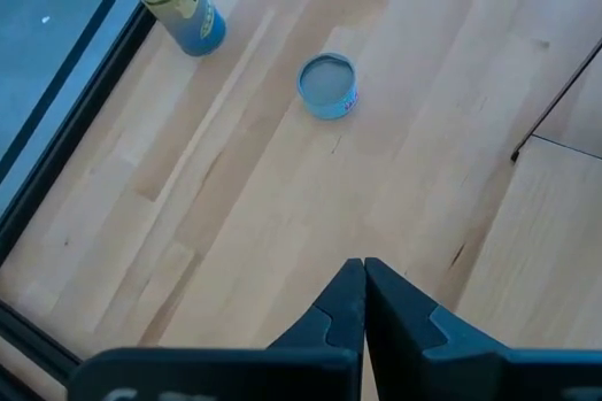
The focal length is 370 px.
**Does the blue-and-red labelled can at (325, 82) measure wider than 8 centimeters across? (yes/no)**
no

**What is the distance between the camera and the blue-and-red labelled can at (325, 82)? Round it.**
41 centimeters

